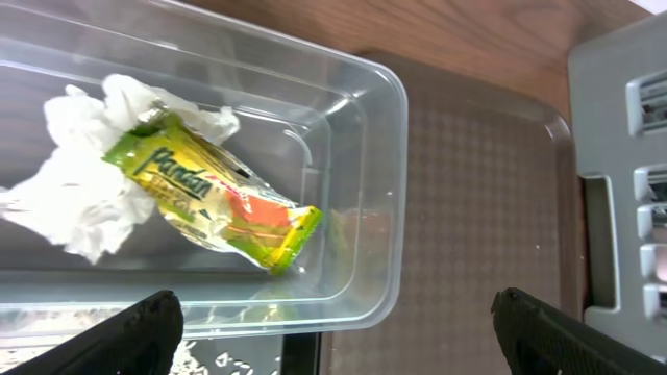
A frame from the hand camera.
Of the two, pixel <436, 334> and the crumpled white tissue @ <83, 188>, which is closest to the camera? the crumpled white tissue @ <83, 188>
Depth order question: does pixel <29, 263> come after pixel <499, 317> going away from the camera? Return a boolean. true
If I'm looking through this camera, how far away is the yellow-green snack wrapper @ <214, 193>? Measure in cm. It's roughly 20.9 cm from the lens.
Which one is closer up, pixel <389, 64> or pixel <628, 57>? Pixel <389, 64> is closer.
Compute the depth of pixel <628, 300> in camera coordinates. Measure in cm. It's about 35.1 cm away.
